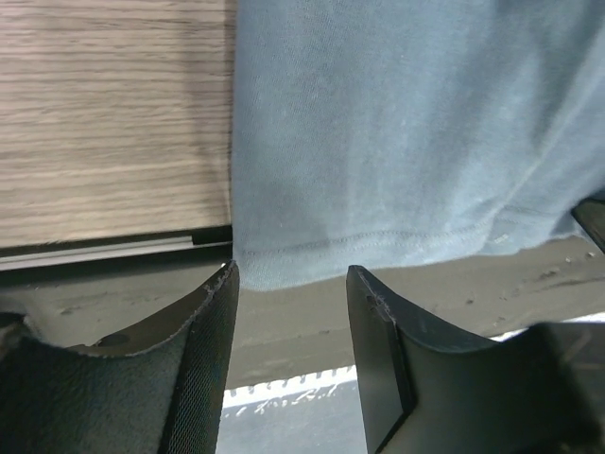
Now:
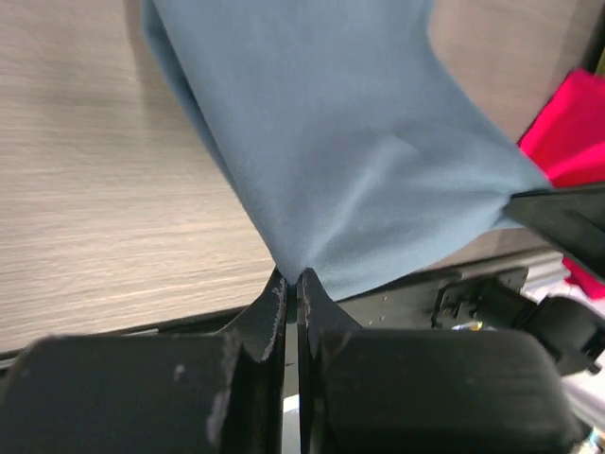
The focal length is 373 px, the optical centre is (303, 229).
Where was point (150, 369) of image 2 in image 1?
on the gripper
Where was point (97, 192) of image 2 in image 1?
out of view
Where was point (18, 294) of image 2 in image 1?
out of view
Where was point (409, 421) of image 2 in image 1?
on the gripper
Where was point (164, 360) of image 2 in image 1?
on the gripper
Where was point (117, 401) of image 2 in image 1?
on the gripper
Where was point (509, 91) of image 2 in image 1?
out of view
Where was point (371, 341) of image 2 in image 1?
on the gripper
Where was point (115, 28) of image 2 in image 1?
out of view
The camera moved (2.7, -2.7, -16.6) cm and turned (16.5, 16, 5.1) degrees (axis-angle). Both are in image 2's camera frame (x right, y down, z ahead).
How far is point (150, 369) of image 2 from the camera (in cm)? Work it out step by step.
Match in image 1: it moves with the camera, so can't triangulate
Estimated depth ≈ 3.2 cm
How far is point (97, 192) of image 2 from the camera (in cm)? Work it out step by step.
Match in image 1: out of view, so can't triangulate
Estimated depth ≈ 23.5 cm
